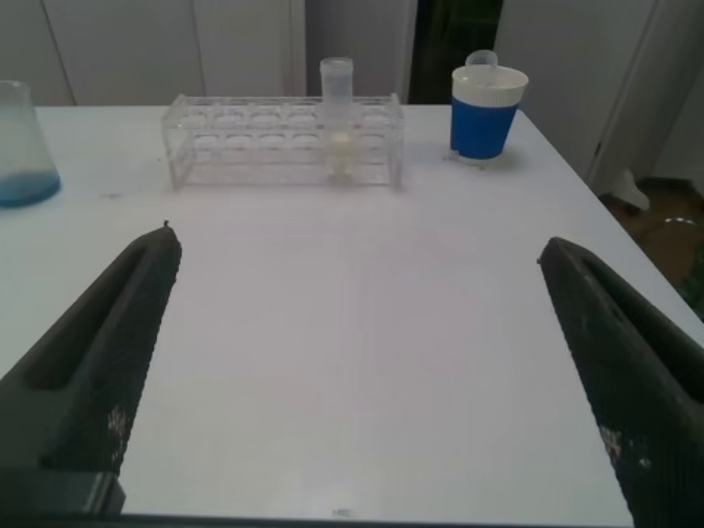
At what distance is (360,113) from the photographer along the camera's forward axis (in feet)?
1.66

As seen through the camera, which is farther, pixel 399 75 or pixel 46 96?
pixel 46 96

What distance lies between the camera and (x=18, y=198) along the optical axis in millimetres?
451

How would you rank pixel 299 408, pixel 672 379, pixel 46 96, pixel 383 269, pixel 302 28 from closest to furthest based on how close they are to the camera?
pixel 672 379 → pixel 299 408 → pixel 383 269 → pixel 302 28 → pixel 46 96

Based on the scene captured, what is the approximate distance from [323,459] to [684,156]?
2.09 metres

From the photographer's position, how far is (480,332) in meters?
0.34

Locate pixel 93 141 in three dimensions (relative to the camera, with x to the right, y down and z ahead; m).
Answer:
(-0.327, -0.155, 0.579)

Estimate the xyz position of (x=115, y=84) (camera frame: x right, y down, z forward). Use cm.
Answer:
(-68.9, -52.3, 134.0)

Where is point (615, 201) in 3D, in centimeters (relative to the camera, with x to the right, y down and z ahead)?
(97.1, -23.0, 182.3)

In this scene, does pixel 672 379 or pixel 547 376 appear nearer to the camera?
pixel 672 379

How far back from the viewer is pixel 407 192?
493mm

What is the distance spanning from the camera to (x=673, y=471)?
7.4 centimetres

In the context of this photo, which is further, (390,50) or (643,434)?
(390,50)

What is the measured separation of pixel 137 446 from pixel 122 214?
0.855ft

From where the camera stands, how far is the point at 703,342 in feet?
1.13

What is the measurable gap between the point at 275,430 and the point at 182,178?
0.32 m

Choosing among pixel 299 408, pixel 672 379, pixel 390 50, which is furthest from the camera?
pixel 390 50

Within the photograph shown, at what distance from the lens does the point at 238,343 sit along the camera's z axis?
327 mm

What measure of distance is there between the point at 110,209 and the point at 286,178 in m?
0.18

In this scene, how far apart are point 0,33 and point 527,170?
1.41 meters

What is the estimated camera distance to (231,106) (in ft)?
1.69

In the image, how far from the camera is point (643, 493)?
81 millimetres

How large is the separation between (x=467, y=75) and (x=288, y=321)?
1.104 ft
